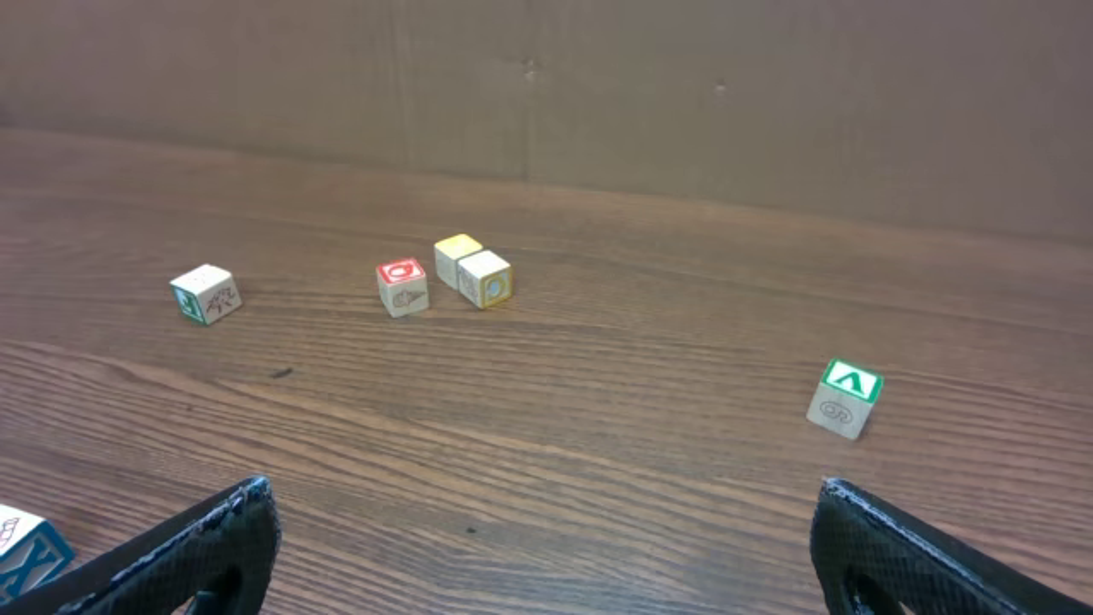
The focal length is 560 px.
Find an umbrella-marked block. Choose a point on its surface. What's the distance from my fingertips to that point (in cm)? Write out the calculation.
Where the fingertips would meet: at (540, 508), depth ~ 9.5 cm
Umbrella-marked block: at (847, 390), depth ~ 30.7 cm
Forward = object depth - fingertip depth = 30.7 - 9.5 = 21.2 cm
Right of the fingertips ~ 17.1 cm
Down from the fingertips ~ 1.3 cm
Total distance = sqrt(forward**2 + right**2 + down**2) = sqrt(21.2**2 + 17.1**2 + 1.3**2) = 27.3 cm
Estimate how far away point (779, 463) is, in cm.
30.6
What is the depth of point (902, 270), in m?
0.477
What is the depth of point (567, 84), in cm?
56.2
